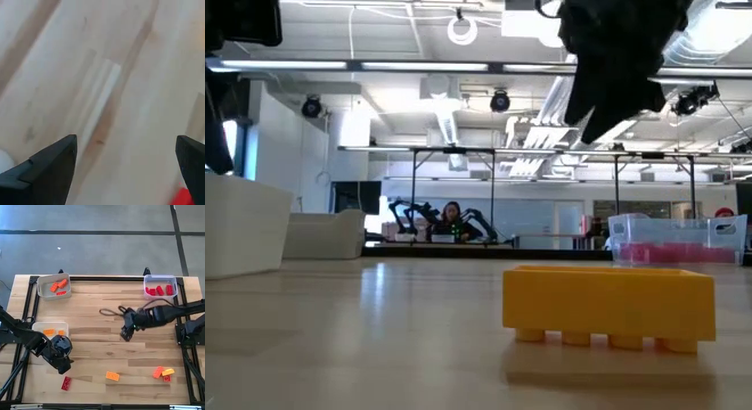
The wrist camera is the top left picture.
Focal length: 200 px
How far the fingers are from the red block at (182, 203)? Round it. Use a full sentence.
From the fingertips, the distance to the red block at (182, 203) comes to 13 cm.

